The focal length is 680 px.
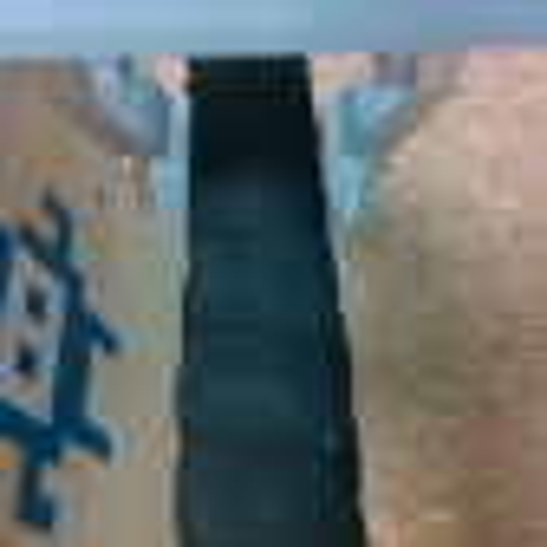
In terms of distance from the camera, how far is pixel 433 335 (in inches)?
11.02

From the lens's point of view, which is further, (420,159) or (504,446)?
(420,159)

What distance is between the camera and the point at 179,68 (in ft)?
1.147

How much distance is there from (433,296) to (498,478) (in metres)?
0.077

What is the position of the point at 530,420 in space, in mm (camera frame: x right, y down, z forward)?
(92, 54, 254)

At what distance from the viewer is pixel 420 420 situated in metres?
0.264

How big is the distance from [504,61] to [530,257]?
11.4 cm

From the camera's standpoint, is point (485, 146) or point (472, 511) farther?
point (485, 146)

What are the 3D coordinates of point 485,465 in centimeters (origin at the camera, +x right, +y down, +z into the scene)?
(7.4, 7.0, 25.1)

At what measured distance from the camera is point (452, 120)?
333 mm

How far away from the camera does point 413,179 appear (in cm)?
32.1

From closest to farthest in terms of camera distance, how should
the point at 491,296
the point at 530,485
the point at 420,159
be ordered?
the point at 530,485 → the point at 491,296 → the point at 420,159

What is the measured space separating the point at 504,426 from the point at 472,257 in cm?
7.4

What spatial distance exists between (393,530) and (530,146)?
18.0 centimetres

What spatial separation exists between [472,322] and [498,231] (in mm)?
45

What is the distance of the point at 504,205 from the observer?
0.990 ft

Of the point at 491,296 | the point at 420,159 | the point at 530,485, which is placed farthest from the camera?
the point at 420,159

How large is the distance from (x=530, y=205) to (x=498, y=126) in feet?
0.155

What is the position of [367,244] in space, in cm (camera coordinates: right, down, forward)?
(4.0, -1.4, 30.9)

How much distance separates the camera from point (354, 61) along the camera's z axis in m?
0.350

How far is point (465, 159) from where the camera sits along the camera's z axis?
319mm

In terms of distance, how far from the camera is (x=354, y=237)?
31.2cm

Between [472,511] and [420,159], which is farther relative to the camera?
[420,159]
